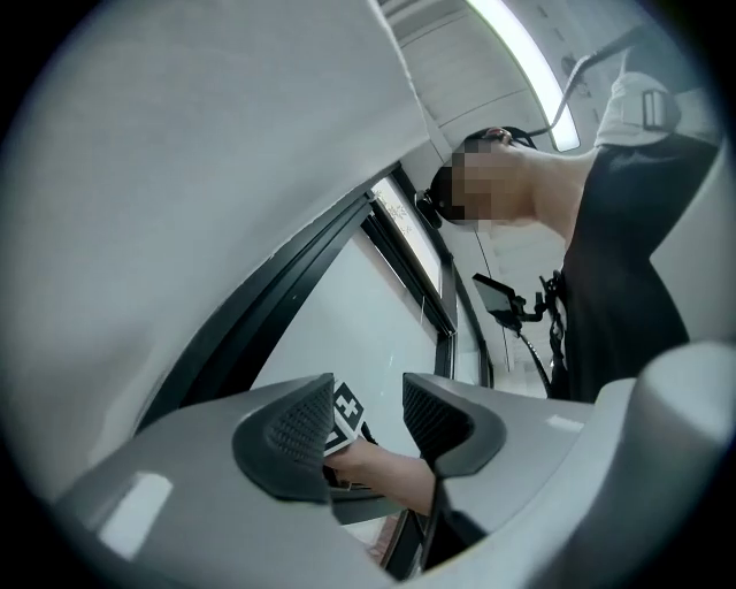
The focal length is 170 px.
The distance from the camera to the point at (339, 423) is 17 cm.
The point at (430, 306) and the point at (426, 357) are 27 cm apart.
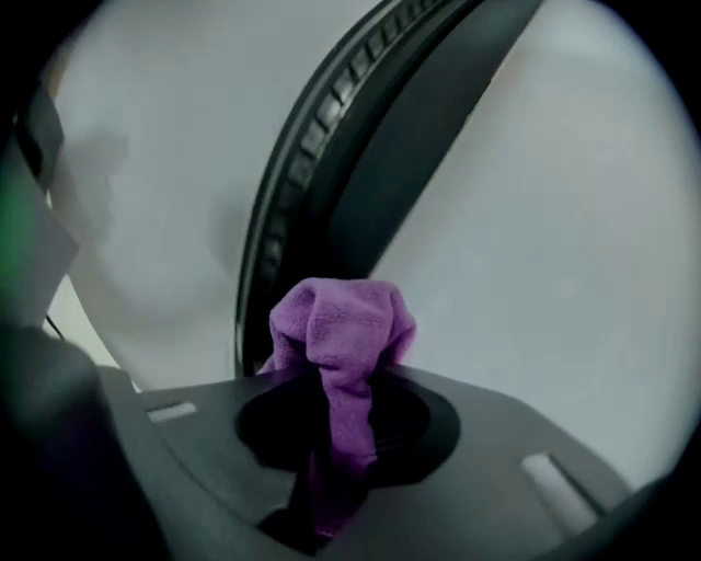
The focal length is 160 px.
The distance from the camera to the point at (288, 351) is 8 cm.
